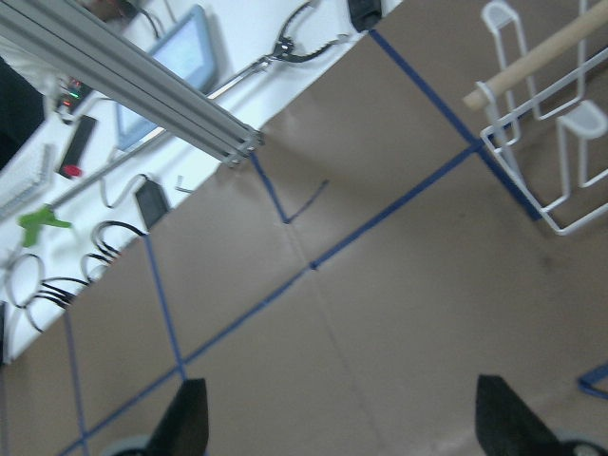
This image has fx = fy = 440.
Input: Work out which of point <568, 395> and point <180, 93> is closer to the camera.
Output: Point <568, 395>, I think.
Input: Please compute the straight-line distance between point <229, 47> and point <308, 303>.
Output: Close to 59.0 cm.
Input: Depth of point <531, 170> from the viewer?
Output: Its depth is about 44.1 cm.
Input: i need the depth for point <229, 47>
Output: Its depth is about 88.2 cm.
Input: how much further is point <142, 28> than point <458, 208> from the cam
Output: 61.1 cm behind.
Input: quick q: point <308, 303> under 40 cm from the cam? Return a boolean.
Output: False
